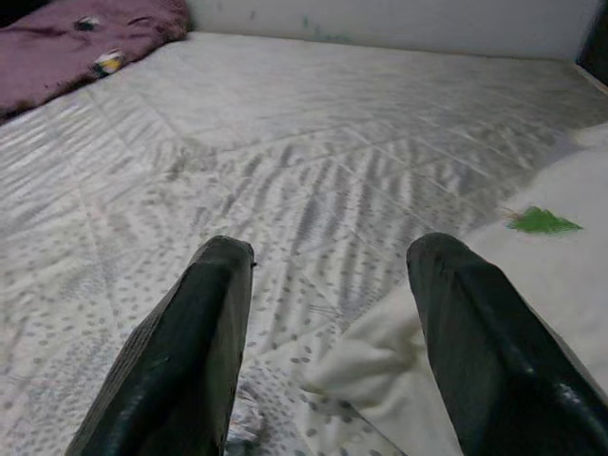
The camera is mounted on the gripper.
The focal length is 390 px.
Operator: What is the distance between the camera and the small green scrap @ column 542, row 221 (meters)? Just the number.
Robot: 0.302
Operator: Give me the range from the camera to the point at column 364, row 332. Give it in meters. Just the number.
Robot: 0.287
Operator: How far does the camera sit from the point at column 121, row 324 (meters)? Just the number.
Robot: 0.385
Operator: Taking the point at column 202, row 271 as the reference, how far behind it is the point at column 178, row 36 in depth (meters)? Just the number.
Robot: 1.146
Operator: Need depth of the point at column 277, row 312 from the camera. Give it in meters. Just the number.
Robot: 0.398
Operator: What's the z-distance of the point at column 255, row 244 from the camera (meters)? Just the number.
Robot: 0.480
